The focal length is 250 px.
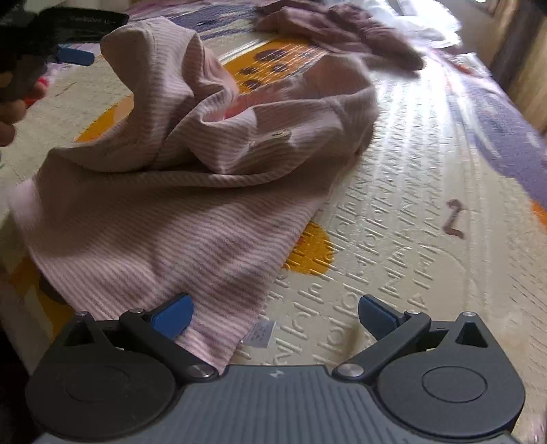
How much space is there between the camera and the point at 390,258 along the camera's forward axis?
0.556 ft

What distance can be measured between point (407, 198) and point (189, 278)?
0.186 meters

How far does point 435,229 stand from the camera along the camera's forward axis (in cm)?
18.8

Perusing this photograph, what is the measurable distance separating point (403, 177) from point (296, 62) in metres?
0.264

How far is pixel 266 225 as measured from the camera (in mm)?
164

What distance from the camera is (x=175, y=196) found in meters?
0.172

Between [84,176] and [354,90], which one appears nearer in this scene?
[84,176]

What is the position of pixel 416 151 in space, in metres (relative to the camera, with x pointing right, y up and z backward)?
(0.157, 0.094, -0.243)

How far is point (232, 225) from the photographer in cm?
16.2

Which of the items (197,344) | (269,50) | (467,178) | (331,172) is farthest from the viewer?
(269,50)

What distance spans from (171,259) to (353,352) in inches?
4.83

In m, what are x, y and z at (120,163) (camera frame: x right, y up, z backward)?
(-0.115, 0.053, -0.158)

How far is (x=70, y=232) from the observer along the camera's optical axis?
0.484ft

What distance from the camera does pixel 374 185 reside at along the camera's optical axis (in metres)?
0.207

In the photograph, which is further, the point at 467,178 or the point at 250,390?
the point at 467,178

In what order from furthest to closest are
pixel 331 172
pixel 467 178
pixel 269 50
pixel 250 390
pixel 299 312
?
pixel 269 50, pixel 467 178, pixel 331 172, pixel 299 312, pixel 250 390

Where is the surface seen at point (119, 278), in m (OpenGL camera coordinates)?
(-0.096, -0.027, -0.134)

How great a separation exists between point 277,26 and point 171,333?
0.599 meters

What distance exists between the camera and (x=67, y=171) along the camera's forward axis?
0.161m

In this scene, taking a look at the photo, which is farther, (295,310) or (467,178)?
(467,178)

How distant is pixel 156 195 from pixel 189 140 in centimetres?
4.7

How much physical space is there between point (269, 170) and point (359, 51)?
39.1 centimetres

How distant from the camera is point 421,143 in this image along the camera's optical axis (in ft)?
0.825
